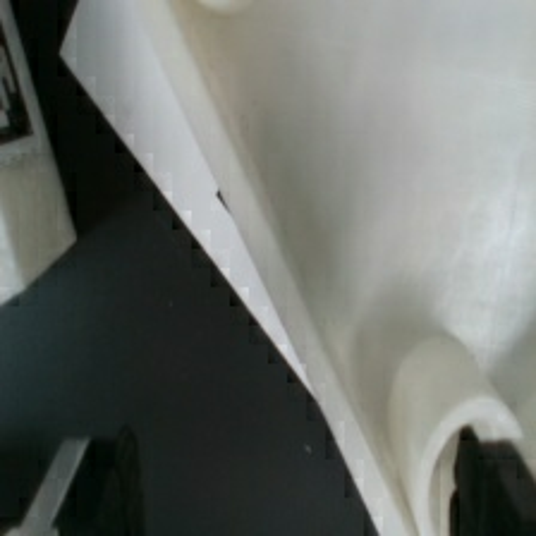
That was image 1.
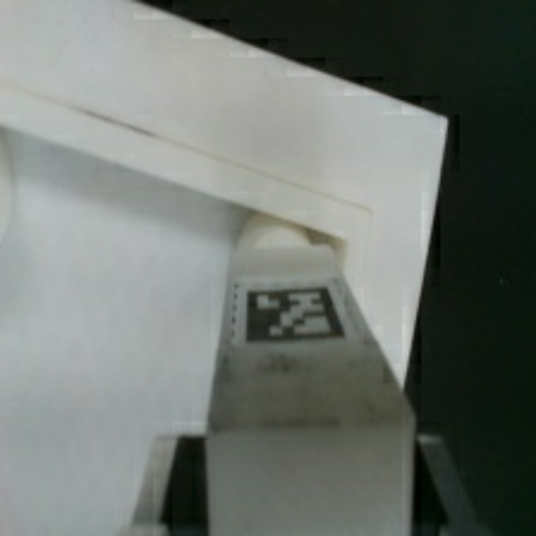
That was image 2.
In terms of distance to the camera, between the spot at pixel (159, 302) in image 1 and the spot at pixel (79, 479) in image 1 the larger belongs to the spot at pixel (159, 302) in image 1.
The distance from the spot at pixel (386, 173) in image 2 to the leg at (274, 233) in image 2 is 38 mm.
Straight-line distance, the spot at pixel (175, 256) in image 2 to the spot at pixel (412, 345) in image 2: 102 mm.
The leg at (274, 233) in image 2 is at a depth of 127 mm.
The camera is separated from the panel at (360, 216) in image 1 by 122 mm.
